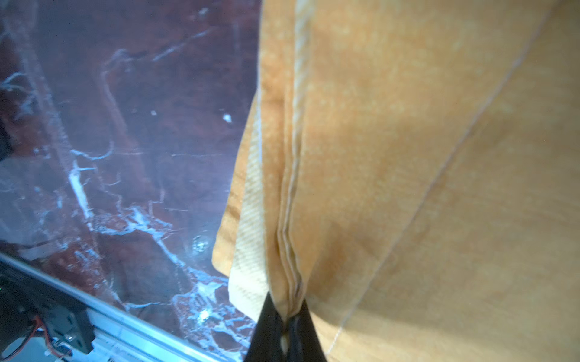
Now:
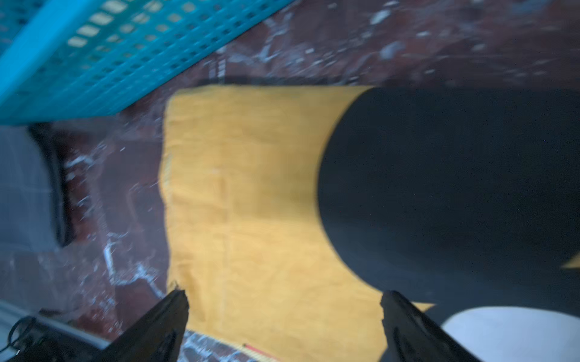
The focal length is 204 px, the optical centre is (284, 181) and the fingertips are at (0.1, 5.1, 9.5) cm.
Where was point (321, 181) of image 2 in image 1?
out of view
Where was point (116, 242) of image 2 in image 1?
[90, 169]
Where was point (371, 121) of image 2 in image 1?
out of view
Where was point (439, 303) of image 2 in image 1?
out of view
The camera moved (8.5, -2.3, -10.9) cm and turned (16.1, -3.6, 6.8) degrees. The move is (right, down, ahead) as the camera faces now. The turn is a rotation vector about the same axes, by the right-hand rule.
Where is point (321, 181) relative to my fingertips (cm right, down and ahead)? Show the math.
Same point in image 1: out of view, so can't triangulate
Depth ~ 14.8 cm
Right of the camera = (x - centre x) * depth / focal length = (321 - 284) * 14.8 / 204 = 2.7 cm
Down from the camera = (y - centre y) * depth / focal length = (181 - 181) * 14.8 / 204 = 0.0 cm
From the fingertips = (right, down, depth) - fingertips = (2.7, 0.0, 14.8) - (0.1, 5.1, 9.5) = (2.6, -5.1, 5.3) cm
Between the fingers? no
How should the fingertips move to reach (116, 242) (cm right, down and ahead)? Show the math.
Same point in image 1: (90, 169)
Lens distortion: small
Without the rotation = (90, 169) rotated by (-16.1, 3.6, -6.8) degrees = (110, 248)
Disparity in x = 110 - 116 = -6 px, too small to triangulate
Depth ~ 25.6 cm
Right of the camera ~ -21.1 cm
Down from the camera ~ 7.2 cm
From the fingertips = (right, down, depth) - fingertips = (-21.1, 7.2, 25.6) - (0.1, 5.1, 9.5) = (-21.2, 2.1, 16.1) cm
Between the fingers? no
